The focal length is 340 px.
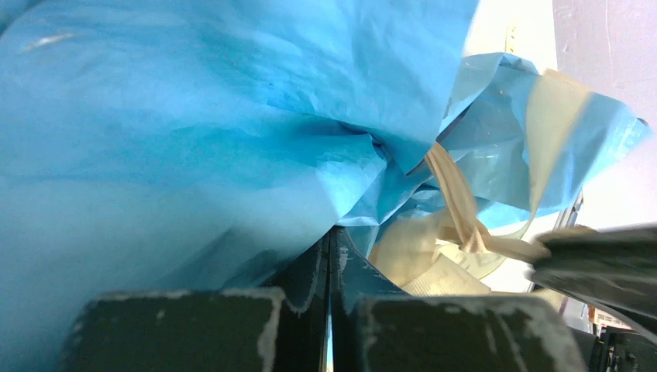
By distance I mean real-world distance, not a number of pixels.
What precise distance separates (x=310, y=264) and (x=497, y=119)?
13.4 centimetres

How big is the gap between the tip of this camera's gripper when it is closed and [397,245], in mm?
33

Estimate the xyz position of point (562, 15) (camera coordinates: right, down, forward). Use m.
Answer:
(0.300, -0.226, 0.435)

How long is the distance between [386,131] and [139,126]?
3.09 inches

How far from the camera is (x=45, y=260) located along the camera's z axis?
0.08 metres

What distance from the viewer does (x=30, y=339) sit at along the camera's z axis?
8.1 centimetres

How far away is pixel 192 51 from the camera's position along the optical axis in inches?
3.81

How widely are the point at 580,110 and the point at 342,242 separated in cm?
14.1

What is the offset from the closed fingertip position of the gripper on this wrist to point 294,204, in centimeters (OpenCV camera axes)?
(-1.0, -1.3, -4.6)

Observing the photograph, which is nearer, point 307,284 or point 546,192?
point 307,284

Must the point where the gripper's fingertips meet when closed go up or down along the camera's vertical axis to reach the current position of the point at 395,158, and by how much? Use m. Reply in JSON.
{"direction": "up", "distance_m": 0.030}

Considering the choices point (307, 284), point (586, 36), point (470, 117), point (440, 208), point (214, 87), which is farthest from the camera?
point (586, 36)

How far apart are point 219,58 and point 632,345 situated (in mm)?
459

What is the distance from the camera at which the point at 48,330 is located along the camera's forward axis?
0.271 feet

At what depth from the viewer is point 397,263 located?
15.4cm

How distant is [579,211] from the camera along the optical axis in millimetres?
558

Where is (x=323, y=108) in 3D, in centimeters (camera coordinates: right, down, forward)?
(-0.4, -2.7, 11.6)

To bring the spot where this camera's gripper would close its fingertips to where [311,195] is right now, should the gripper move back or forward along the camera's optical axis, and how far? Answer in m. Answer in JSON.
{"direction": "back", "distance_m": 0.044}

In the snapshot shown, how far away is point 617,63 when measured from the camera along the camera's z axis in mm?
431

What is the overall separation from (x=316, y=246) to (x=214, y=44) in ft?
0.23

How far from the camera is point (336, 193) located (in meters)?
0.11

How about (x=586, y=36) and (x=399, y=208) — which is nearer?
(x=399, y=208)

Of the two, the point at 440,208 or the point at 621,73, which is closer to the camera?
the point at 440,208

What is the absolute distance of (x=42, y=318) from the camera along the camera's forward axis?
0.268 feet

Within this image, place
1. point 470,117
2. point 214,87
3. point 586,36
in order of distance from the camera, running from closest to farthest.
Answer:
point 214,87
point 470,117
point 586,36

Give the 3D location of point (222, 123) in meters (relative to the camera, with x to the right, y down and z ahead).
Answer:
(-0.035, -0.020, 0.106)

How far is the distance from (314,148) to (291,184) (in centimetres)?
1.7
